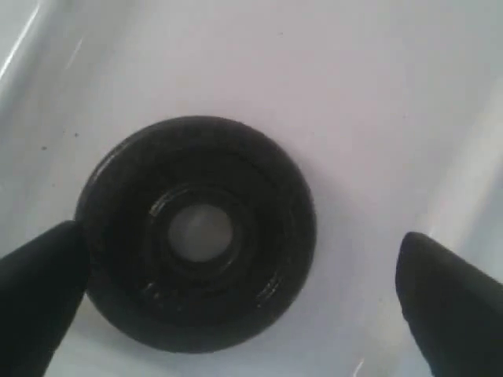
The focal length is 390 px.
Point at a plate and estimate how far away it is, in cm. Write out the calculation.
Pixel: (197, 236)
Endpoints: (180, 118), (216, 351)
Apparent span = √((216 − 180)² + (351 − 118)²) = 236 px
Real span ≈ 8.7 cm
Distance from the camera = focal length × real span / apparent span = 390 × 8.7 / 236 = 14.4 cm
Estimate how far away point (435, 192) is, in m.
0.173
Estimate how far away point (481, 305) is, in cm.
7.6
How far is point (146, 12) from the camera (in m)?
0.151
